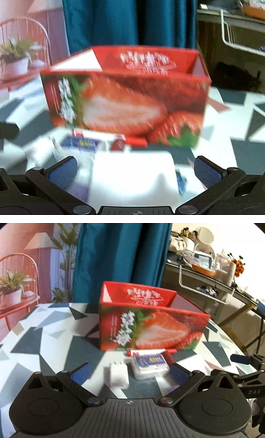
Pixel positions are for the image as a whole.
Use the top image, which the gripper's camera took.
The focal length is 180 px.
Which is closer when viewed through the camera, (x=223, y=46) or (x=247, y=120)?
(x=247, y=120)

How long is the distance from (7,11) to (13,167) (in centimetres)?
90.4

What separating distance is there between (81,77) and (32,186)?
0.238 meters

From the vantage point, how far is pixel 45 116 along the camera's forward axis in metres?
0.407

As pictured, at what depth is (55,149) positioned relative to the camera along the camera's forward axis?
0.272 metres

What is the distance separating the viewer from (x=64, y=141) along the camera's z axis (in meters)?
0.284

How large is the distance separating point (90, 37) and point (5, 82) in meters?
0.653

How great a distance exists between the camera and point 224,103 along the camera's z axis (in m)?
0.439

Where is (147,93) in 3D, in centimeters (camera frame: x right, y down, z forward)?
(2.2, -2.1, 26.9)

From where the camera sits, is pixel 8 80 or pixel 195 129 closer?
pixel 195 129

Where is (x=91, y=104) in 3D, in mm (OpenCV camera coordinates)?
(-72, -5, 309)

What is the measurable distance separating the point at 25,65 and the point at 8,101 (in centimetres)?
49.7

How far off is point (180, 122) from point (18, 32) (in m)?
0.988

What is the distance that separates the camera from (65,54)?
3.397 ft

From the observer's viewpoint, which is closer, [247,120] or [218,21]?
[247,120]

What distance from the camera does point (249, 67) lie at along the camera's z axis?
2.887 feet

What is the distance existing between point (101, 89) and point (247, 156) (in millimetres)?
279

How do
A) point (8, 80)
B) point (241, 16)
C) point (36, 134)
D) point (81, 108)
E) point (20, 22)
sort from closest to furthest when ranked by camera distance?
point (81, 108)
point (36, 134)
point (241, 16)
point (20, 22)
point (8, 80)

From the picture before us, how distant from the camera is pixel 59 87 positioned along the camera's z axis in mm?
312

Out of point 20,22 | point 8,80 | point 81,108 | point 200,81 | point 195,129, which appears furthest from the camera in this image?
point 8,80

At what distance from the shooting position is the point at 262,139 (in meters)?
0.297

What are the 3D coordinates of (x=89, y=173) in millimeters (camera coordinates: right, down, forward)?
(-64, 97, 250)

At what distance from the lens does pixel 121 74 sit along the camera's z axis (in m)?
0.267
